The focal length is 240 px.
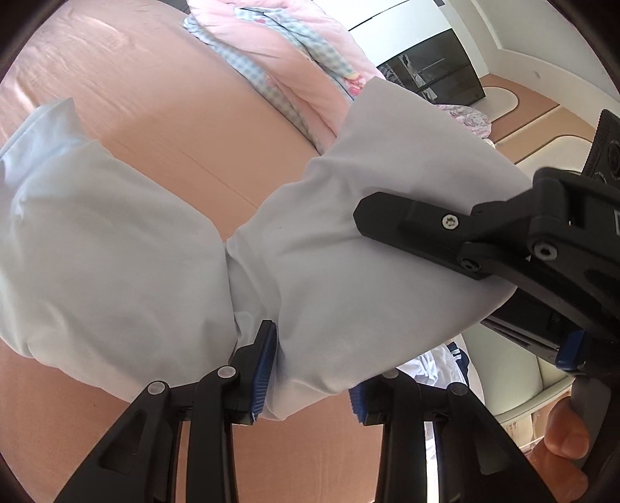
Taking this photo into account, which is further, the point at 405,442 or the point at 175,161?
the point at 175,161

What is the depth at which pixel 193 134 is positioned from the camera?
0.270 m

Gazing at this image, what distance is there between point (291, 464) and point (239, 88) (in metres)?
0.777

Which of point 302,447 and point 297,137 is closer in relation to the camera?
point 302,447

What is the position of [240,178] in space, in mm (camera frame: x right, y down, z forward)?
(-93, -122, 311)

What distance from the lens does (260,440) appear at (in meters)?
0.148

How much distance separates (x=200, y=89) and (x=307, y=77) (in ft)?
0.945

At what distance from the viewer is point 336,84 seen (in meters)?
0.541

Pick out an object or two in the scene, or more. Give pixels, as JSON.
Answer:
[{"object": "white garment", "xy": [163, 248]}]

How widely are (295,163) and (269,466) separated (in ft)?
1.786

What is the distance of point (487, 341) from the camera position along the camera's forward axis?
65.7 centimetres

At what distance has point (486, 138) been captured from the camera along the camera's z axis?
1161 millimetres

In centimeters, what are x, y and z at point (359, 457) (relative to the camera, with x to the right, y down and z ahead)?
(6.1, 22.5, 20.6)

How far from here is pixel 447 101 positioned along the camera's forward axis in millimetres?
1535

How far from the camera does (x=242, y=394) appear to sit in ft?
0.226

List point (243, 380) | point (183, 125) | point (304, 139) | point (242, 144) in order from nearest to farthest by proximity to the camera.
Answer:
point (243, 380) < point (183, 125) < point (242, 144) < point (304, 139)

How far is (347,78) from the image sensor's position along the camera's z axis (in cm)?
52.4

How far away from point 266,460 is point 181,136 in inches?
14.38
